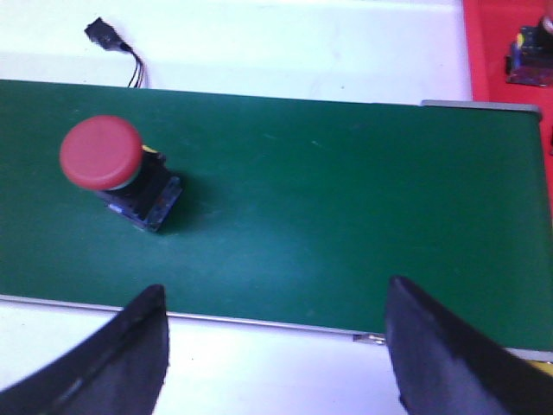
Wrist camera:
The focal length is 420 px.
When the red tray seen at (494, 22) is the comparison point, does the red button sit closer to the camera or farther from it? closer
If the red button stays put, which way does the red tray seen at (494, 22) go to reach it, right or left? left
Is the red button less than 1.5 centimetres wide? (yes/no) no
Starting at the red button in the picture, would you move down or up to reach the red tray seen at (494, 22)? up
